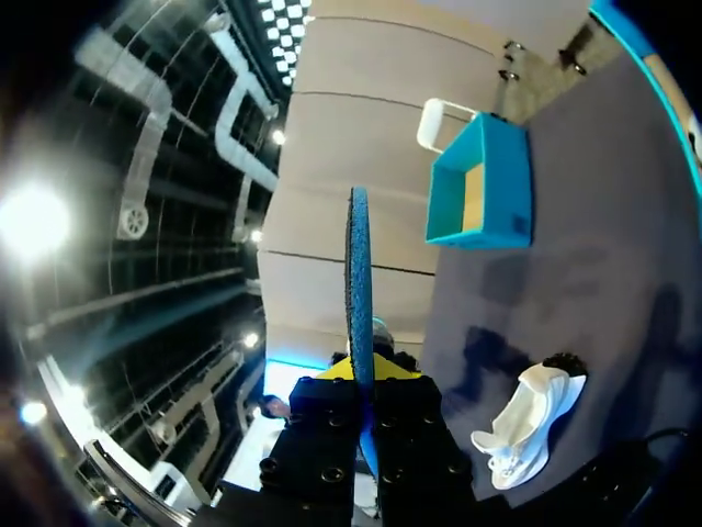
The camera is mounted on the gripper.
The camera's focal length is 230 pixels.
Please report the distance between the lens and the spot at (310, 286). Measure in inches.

roughly 71.8 inches

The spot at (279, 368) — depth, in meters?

roughly 1.977 meters

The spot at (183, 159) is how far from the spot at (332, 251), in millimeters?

roughly 3721 millimeters

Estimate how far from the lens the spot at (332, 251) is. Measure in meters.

roughly 1.741 meters

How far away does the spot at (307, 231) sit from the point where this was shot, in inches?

roughly 68.9 inches

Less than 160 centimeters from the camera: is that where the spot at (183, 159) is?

no

